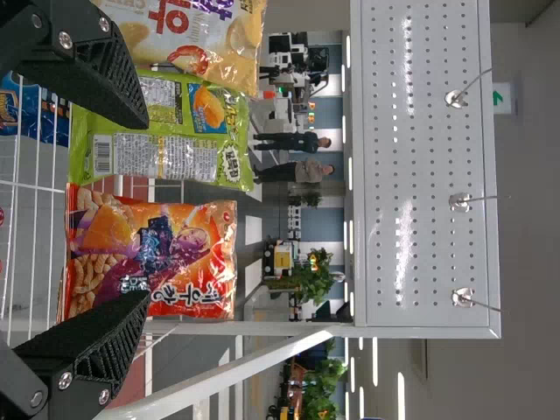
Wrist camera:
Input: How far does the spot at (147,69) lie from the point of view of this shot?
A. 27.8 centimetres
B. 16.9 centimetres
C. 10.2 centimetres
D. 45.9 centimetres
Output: D
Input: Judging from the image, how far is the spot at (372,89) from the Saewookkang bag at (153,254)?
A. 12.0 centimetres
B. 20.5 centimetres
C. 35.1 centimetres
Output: C
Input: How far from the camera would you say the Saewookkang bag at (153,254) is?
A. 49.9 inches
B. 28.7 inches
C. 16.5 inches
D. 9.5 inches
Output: C
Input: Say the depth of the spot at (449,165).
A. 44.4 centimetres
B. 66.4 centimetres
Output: A
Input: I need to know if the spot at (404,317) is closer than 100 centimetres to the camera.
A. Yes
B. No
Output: A
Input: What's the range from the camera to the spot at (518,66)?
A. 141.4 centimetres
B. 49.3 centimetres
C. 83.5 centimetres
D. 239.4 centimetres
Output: D
